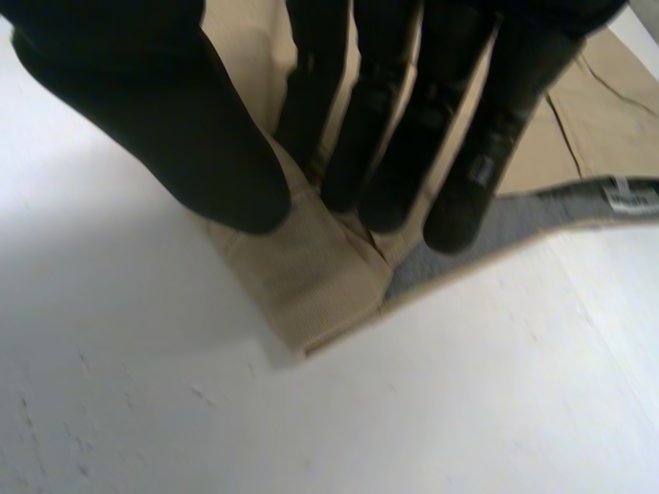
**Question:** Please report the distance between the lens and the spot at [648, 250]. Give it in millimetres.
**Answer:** 283 mm

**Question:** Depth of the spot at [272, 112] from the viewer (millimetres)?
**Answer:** 176 mm

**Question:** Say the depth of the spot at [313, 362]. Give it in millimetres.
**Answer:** 133 mm

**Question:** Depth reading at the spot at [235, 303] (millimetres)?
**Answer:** 128 mm

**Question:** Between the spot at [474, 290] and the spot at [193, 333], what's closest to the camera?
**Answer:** The spot at [193, 333]

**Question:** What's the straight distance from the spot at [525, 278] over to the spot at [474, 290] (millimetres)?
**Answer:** 40 mm

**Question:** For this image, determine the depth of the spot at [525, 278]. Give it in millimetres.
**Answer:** 203 mm

